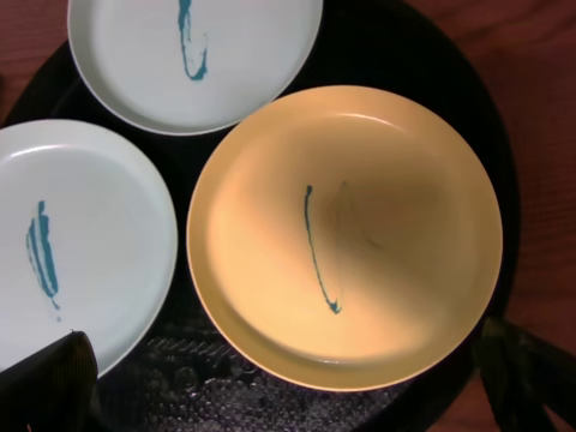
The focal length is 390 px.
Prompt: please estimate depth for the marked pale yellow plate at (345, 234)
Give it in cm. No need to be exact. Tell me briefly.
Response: Roughly 25 centimeters.

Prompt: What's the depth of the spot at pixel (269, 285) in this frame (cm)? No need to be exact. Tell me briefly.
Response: 24 centimeters.

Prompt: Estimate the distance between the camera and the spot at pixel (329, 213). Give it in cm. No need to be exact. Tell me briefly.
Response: 25 centimeters.

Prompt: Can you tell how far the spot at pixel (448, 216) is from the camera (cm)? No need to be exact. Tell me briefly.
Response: 24 centimeters, roughly.

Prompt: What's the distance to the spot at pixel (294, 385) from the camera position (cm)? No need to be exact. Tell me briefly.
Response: About 23 centimeters.

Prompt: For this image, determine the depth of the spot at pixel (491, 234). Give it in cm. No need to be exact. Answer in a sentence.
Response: I'd say 22 centimeters.

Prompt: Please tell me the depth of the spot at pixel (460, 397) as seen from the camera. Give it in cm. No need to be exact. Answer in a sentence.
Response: The depth is 22 centimeters.

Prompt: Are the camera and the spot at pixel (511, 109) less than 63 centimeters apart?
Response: Yep

